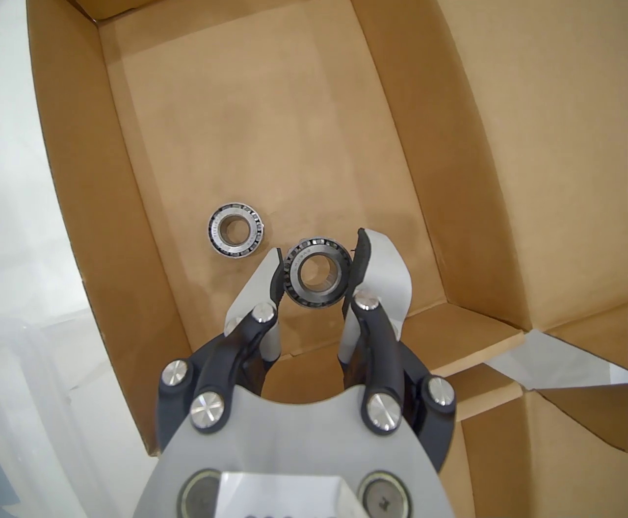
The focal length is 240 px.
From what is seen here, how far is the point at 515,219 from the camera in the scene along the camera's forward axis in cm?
11.0

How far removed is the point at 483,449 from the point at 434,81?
242mm

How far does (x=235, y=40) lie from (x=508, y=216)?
21.6 centimetres

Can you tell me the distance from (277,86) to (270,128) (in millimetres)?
33

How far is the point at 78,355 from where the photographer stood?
0.572 ft

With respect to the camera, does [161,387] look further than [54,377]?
No

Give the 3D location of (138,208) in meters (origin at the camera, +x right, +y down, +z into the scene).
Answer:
(-0.121, -0.030, 0.165)

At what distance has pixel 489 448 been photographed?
0.142 m

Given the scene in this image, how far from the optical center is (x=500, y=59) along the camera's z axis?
0.347 ft

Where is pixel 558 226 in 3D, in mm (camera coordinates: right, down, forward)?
(125, -12, 107)

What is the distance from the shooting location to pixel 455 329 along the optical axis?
0.139 metres

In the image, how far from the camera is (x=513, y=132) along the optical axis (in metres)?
0.108

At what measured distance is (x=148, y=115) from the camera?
16.9 centimetres

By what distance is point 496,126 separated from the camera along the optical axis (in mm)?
109

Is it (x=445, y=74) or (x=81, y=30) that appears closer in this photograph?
(x=445, y=74)

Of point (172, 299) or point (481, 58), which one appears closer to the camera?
point (481, 58)

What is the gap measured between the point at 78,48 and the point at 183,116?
0.267 ft

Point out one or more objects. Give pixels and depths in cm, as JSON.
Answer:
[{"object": "steel roller bearing", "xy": [316, 275], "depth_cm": 17.3}]
